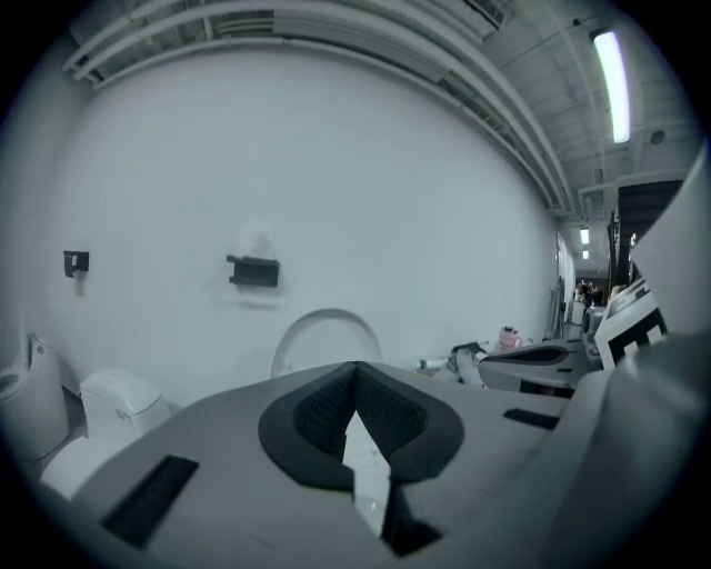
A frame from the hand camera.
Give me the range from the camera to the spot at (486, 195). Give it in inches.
40.2 in.
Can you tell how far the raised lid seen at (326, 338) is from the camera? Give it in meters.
0.496 m.
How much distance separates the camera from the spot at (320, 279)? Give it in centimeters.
66.6 cm.
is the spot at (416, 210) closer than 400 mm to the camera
No.
